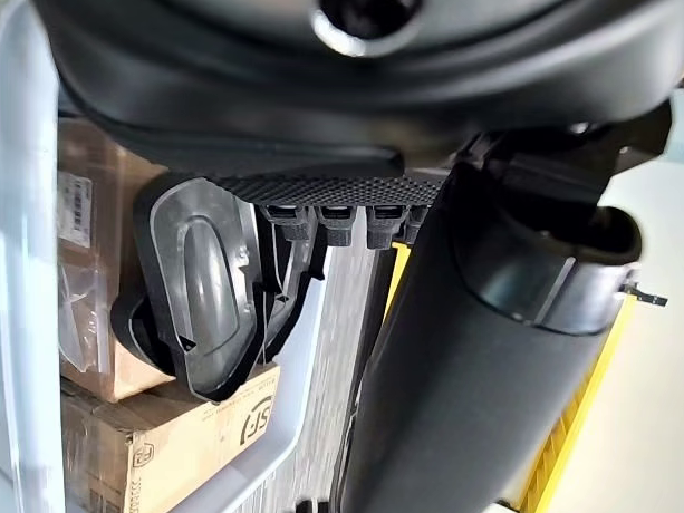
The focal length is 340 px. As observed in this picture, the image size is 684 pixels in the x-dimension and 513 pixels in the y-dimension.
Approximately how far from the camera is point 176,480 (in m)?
0.428

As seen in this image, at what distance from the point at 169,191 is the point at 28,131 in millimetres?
110

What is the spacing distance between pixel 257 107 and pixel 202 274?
36.9 centimetres

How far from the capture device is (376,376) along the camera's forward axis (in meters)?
0.074

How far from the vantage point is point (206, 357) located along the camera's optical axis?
16.74 inches

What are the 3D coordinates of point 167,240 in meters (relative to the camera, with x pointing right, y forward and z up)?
(-0.162, 0.329, 0.014)

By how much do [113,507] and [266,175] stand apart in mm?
498

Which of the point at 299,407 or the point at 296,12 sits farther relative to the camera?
the point at 299,407

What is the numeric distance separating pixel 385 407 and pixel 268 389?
0.545m

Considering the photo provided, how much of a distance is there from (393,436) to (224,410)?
0.478 metres

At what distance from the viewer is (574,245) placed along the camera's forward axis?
0.157 ft

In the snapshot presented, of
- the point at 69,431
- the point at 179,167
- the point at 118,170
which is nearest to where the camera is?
the point at 179,167

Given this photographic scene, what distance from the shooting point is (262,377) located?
1.779 ft

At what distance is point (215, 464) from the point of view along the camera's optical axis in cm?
48.7

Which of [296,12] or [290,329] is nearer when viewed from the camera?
[296,12]

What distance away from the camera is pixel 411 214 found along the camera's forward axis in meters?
0.147

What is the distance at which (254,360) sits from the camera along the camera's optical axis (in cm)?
47.6

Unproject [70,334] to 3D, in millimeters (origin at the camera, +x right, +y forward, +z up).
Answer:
(-318, 414, -92)

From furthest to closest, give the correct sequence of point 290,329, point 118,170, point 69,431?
1. point 290,329
2. point 69,431
3. point 118,170

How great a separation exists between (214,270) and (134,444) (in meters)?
0.202

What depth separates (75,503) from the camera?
41.5 cm

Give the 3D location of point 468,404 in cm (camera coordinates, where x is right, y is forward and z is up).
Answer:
(2.4, 6.2, -2.8)

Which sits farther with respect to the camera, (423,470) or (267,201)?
(267,201)
